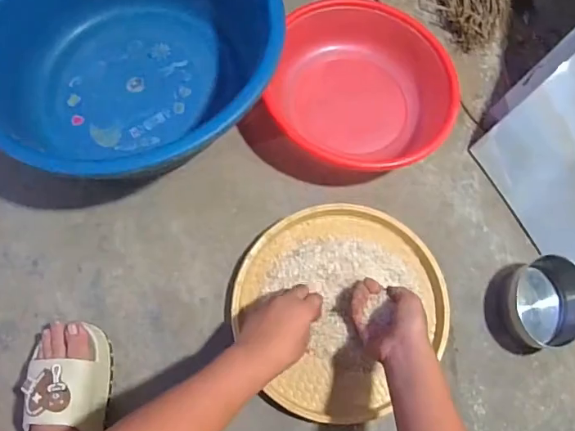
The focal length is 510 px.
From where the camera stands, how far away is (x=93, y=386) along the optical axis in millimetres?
518

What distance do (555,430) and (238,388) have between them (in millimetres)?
473

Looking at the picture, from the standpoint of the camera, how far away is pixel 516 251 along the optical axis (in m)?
0.67

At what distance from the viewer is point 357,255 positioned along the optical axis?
622mm

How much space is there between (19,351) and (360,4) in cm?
65.1

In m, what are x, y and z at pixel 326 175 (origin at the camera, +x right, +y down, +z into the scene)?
(0.052, -0.054, 0.678)

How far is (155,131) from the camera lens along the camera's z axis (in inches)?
26.41

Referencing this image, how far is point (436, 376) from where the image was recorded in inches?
18.02

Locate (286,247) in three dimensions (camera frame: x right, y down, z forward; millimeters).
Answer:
(-1, 40, 635)

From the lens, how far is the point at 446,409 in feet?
1.40

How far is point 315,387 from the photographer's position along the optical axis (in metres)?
0.59

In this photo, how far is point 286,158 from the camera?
68.4cm

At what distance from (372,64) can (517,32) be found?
30.1 centimetres

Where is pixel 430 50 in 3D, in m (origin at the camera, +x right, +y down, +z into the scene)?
(0.199, -0.231, 0.656)

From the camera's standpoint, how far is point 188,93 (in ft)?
2.29

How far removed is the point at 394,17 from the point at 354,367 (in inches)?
18.55

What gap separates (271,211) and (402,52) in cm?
29.0

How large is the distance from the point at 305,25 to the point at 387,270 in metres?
0.34
